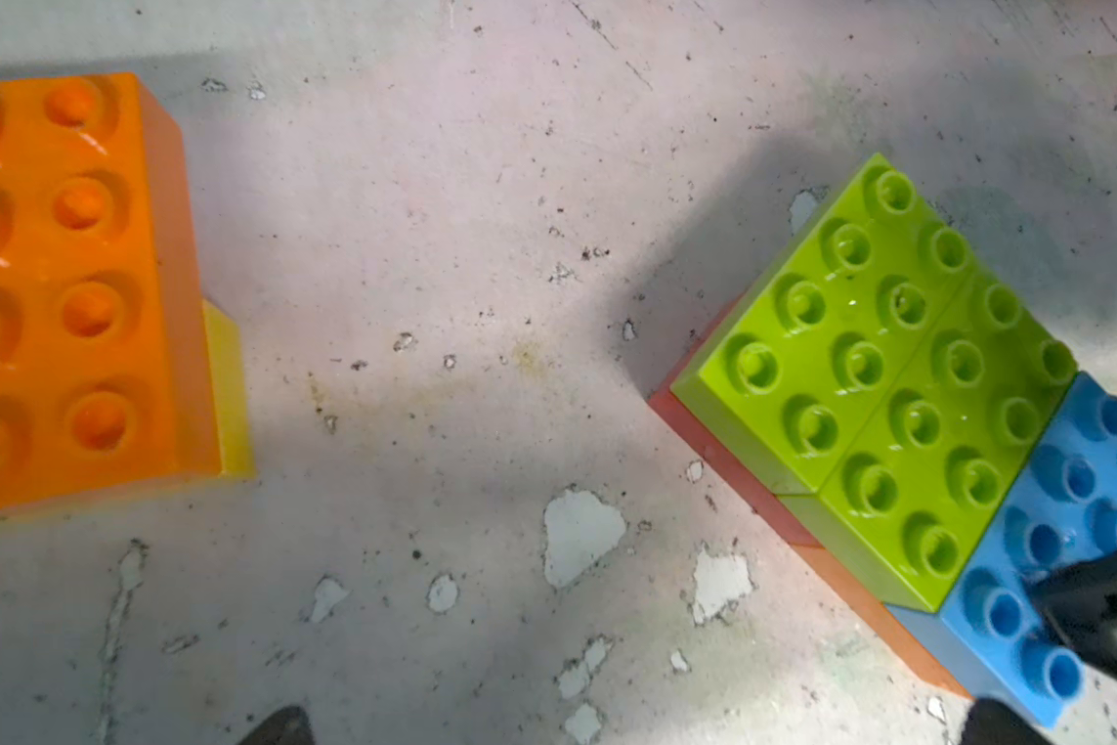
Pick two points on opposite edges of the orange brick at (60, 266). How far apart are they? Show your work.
Real size ≈ 6.1 cm
Edges: (48, 79), (76, 492)
Apparent size = sqrt((76 - 48)^2 + (492 - 79)^2) = 414 px
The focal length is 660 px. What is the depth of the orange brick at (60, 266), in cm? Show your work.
Depth = focal length * real size / apparent size = 660 * 6.1 / 414 = 9.7 cm
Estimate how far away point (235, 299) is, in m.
0.142
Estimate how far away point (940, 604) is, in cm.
12.4
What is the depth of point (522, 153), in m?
0.163
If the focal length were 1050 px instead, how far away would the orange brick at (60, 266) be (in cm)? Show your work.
Depth = focal length * real size / apparent size = 1050 * 6.1 / 414 = 15.5 cm
